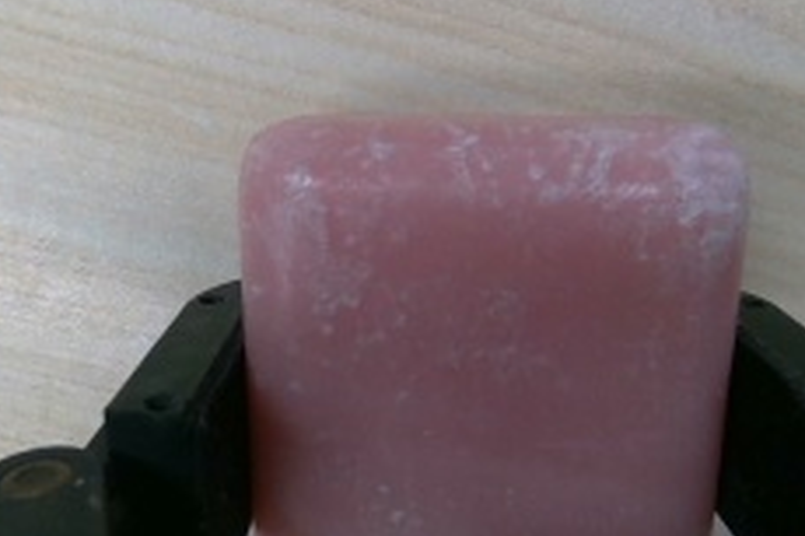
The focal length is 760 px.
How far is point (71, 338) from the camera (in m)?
0.111
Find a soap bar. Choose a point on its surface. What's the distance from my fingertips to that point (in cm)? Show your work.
Where the fingertips would meet: pixel (468, 331), depth ≈ 11.2 cm
Soap bar: pixel (495, 257), depth ≈ 7.1 cm
Forward = object depth - fingertip depth = 7.1 - 11.2 = -4.1 cm
Right of the fingertips ≈ -0.1 cm
Down from the fingertips ≈ -0.9 cm
Straight-line distance = √(forward² + right² + down²) = √((-4.1)² + (-0.1)² + (-0.9)²) = 4.2 cm
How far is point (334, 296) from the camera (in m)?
0.073
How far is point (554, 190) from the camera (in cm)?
6.9
